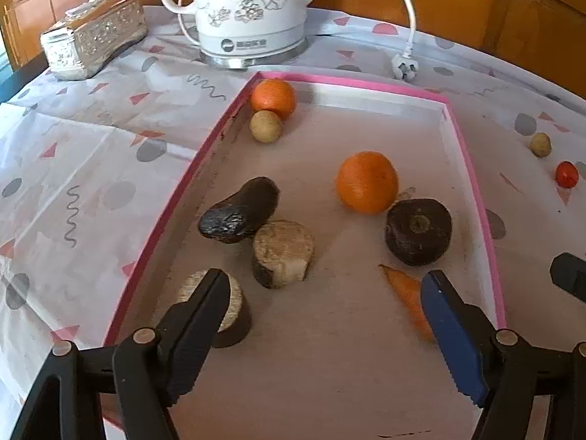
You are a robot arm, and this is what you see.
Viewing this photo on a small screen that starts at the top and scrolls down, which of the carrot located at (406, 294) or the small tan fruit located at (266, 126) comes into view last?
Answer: the carrot
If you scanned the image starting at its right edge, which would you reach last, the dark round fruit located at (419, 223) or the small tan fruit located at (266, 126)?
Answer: the small tan fruit
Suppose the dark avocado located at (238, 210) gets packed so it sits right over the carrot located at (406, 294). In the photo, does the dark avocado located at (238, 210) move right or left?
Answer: right
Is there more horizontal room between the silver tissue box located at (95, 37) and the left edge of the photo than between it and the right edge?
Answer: no
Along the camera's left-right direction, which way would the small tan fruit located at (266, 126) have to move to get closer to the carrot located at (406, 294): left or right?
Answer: right
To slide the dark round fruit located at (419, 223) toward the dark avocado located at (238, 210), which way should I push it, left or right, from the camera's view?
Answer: left
